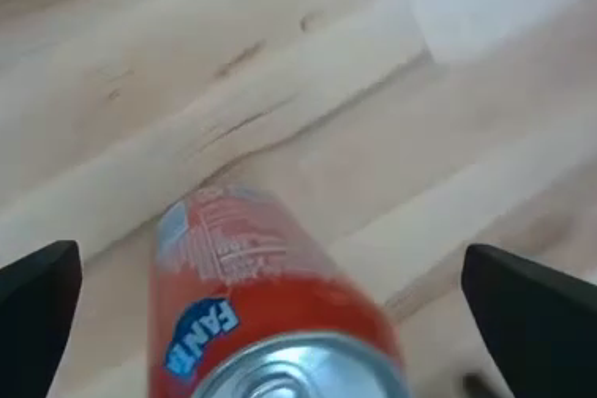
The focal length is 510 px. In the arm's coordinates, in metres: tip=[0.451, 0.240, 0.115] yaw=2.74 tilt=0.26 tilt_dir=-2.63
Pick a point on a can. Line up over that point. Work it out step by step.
Can: pixel (277, 381)
Spot straight below the gripper: (233, 211)
Gap right in the image ~ -0.001 m
Gap up in the image ~ -0.024 m
Image right, in the arm's axes = (cos(yaw), sin(yaw)) = (cos(2.74), sin(2.74)) = (-0.920, 0.391)
Image up, in the arm's axes = (-sin(yaw), cos(yaw)) = (-0.391, -0.920)
Move = gap right * image right + gap up * image up = -0.001 * (-0.920, 0.391) + (-0.024) * (-0.391, -0.920) = (0.010, 0.022) m
Target = tip + move = (0.451, 0.240) + (0.010, 0.022) = (0.461, 0.262) m
Distance to move = sqrt(0.010**2 + 0.022**2) = 0.024 m
Lined up before the move (within 0.02 m)? 0.024 >= 0.02, so no
